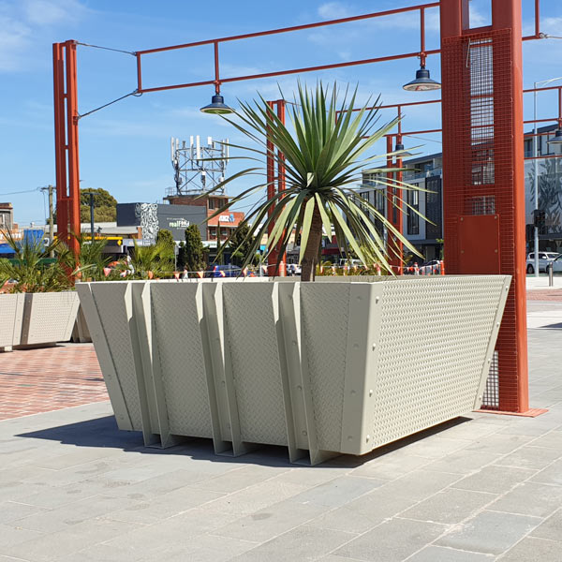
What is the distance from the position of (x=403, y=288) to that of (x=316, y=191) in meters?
1.47

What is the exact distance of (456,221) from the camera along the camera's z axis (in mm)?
7590

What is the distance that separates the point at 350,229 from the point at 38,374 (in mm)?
5803

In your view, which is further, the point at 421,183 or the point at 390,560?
the point at 421,183

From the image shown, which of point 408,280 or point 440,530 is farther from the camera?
point 408,280

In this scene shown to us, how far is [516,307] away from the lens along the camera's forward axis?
7219mm

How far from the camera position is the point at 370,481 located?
16.6 ft

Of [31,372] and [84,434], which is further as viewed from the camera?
[31,372]

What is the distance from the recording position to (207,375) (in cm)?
589

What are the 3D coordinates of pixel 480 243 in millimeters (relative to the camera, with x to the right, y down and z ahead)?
(1804, -342, 7371)

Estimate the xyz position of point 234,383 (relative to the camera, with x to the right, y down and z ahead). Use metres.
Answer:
(-0.33, 0.74, 5.86)

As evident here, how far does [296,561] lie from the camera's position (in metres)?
3.72

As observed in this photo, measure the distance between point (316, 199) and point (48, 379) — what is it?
5345mm

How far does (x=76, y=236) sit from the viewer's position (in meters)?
15.2

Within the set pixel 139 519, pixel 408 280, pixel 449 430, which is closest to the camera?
pixel 139 519

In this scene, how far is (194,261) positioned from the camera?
61.9 m

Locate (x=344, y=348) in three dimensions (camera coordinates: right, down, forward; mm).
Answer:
(406, 436, 5250)

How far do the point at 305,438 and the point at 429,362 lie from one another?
113 centimetres

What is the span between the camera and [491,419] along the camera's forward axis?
23.1 ft

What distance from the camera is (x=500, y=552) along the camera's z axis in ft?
12.4

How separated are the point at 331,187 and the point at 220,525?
3163 mm

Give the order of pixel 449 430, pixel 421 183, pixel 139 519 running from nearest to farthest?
1. pixel 139 519
2. pixel 449 430
3. pixel 421 183

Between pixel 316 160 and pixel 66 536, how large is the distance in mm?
3554
